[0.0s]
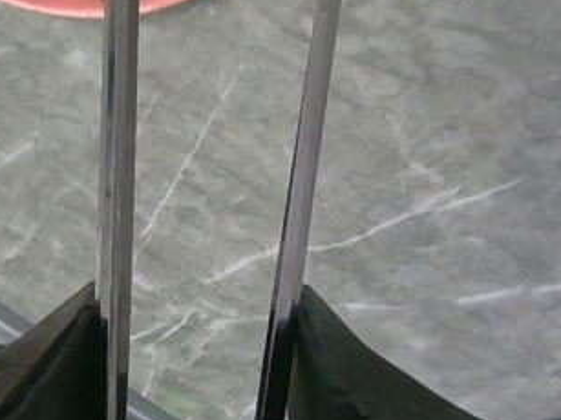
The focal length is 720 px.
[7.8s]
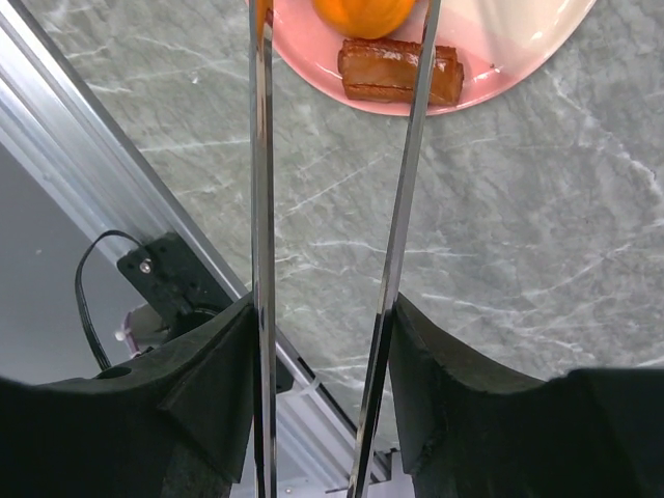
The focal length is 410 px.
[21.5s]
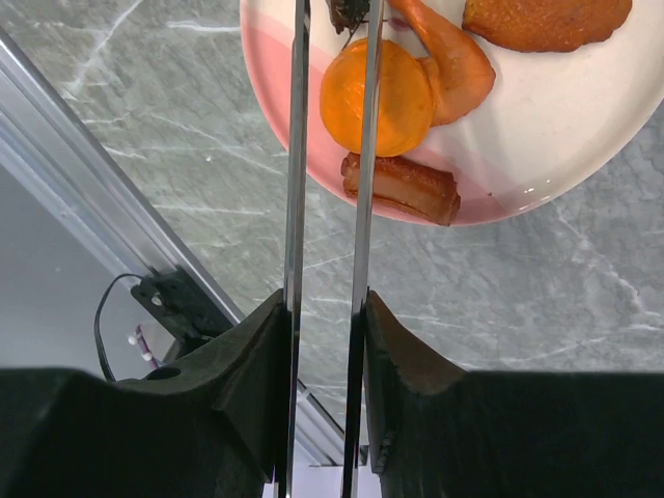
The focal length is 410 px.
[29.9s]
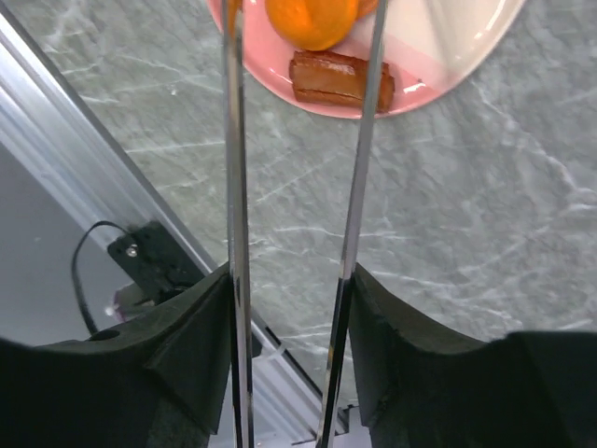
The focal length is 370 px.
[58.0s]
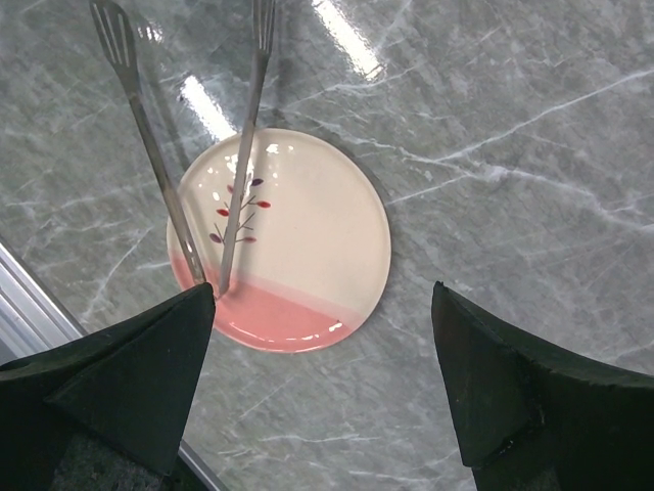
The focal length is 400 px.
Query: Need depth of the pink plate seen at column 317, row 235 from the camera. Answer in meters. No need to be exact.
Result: 0.36
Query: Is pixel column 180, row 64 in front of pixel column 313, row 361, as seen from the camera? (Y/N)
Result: Y
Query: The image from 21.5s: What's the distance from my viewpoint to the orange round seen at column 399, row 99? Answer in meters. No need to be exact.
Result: 0.19
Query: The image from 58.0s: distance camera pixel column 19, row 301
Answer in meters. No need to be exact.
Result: 0.44
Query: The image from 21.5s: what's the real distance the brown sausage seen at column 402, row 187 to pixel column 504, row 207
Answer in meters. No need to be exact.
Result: 0.06
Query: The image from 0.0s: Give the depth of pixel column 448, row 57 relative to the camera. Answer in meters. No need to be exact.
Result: 0.25
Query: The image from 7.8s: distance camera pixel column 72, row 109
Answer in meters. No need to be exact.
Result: 0.30
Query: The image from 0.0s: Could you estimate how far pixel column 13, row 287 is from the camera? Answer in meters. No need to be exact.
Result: 0.33
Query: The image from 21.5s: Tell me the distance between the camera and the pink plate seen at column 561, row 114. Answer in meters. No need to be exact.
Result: 0.21
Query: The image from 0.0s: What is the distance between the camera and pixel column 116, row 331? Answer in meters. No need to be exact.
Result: 0.13
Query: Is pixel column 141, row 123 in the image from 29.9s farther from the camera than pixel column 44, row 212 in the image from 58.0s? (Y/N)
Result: N
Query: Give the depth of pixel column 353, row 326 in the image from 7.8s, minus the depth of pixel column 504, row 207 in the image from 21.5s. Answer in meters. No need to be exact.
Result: 0.13
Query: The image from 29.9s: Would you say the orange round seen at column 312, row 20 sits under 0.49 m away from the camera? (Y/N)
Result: Y
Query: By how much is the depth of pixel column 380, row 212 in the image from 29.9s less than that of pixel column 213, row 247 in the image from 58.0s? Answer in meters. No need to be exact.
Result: 0.05
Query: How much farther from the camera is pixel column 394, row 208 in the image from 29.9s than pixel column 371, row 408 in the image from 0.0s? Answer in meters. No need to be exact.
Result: 0.24
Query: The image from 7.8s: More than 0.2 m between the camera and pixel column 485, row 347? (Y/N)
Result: Y
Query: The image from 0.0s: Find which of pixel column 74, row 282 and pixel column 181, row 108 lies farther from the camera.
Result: pixel column 74, row 282
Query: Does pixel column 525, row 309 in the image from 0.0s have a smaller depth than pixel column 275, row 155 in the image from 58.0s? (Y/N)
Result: Y
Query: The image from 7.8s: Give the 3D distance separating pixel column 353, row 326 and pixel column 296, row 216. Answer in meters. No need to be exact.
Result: 0.12
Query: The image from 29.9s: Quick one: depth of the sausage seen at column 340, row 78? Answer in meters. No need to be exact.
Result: 0.25
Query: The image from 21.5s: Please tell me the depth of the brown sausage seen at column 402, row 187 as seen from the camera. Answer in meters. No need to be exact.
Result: 0.24
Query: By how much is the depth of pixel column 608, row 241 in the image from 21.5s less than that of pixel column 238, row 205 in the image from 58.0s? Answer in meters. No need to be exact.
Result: 0.10
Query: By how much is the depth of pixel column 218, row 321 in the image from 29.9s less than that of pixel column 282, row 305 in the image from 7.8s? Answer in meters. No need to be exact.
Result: 0.26
